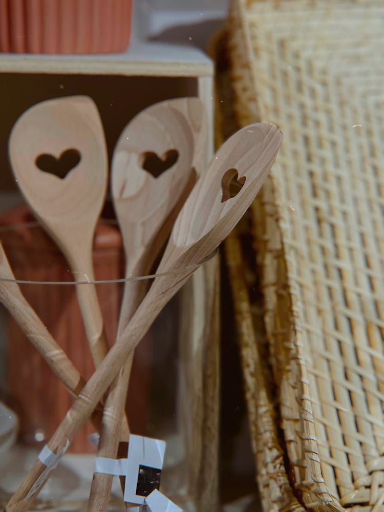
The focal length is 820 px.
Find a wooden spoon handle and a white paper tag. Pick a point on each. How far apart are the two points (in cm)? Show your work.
Wooden spoon handle: pixel (92, 318), depth: about 49.3 cm
White paper tag: pixel (142, 465), depth: about 47.0 cm
Gap across the image: about 8.8 cm
Depth gap = 49.3 - 47.0 = 2.3 cm
Distance = sqrt(gap across the image^2 + depth gap^2) = sqrt(8.8^2 + 2.3^2) = 9.1 cm
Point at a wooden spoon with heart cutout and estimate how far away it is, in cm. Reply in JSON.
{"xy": [66, 188], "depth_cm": 53.5}
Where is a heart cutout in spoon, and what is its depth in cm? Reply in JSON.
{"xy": [59, 163], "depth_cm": 54.6}
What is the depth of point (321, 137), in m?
0.58
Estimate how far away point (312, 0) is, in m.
0.62
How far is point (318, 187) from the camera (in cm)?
56.1
